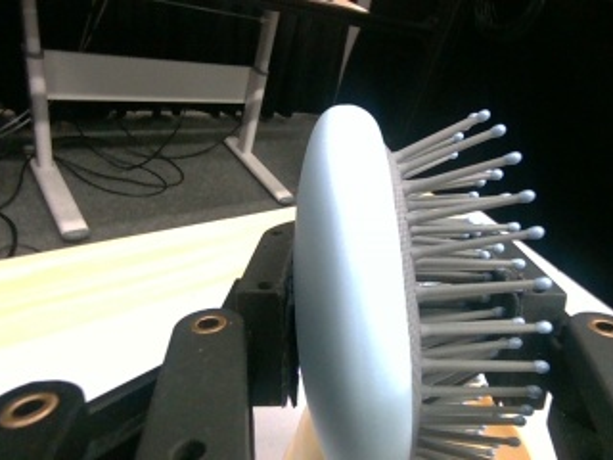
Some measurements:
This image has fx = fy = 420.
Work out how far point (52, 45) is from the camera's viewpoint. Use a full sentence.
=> From the viewpoint of this photo, point (52, 45) is 1287 millimeters away.
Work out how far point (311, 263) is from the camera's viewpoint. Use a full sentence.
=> From the viewpoint of this photo, point (311, 263) is 72 millimeters away.
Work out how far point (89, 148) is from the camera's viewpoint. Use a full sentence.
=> From the viewpoint of this photo, point (89, 148) is 1593 millimeters away.
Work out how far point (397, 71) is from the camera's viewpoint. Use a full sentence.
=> From the viewpoint of this photo, point (397, 71) is 1399 millimeters away.
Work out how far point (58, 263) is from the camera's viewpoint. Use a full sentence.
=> From the viewpoint of this photo, point (58, 263) is 323 millimeters away.
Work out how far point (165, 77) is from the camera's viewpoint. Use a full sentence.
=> From the viewpoint of this photo, point (165, 77) is 1471 millimeters away.
